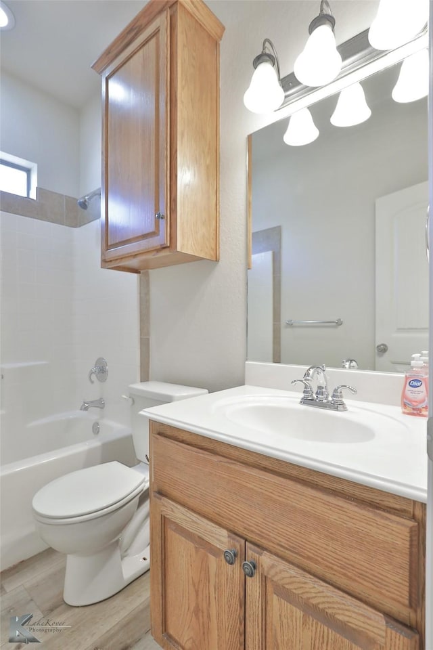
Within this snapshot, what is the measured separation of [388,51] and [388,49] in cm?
1

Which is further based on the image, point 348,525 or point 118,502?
point 118,502

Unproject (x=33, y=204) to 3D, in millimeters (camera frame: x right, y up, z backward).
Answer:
(-1324, 869, -2338)

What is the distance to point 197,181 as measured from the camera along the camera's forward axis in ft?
4.50

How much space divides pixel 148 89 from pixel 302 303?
1090mm

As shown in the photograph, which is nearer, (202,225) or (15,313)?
(202,225)

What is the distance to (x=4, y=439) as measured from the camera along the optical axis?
6.74 ft

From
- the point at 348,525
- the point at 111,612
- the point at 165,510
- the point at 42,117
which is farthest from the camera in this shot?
the point at 42,117

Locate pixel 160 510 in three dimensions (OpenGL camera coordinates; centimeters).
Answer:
(-17, -54, -95)

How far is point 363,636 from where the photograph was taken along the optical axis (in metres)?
0.56

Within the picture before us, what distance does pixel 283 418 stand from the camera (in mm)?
1027

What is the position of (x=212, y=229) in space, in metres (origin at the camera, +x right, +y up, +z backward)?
(-0.02, 0.43, -1.45)

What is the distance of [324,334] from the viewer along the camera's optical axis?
3.84 feet

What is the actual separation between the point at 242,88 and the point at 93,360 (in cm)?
191

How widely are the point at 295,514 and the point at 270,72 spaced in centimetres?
143

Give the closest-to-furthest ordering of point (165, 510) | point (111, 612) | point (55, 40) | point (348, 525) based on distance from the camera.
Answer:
point (348, 525), point (165, 510), point (111, 612), point (55, 40)

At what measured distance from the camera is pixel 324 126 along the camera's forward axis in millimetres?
1167

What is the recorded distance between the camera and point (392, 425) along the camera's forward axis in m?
0.81

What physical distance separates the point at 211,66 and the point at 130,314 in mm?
1322

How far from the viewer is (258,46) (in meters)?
1.34

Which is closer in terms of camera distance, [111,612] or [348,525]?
[348,525]

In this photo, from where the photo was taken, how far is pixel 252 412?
1.05 metres

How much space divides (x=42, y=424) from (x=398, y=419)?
7.33ft
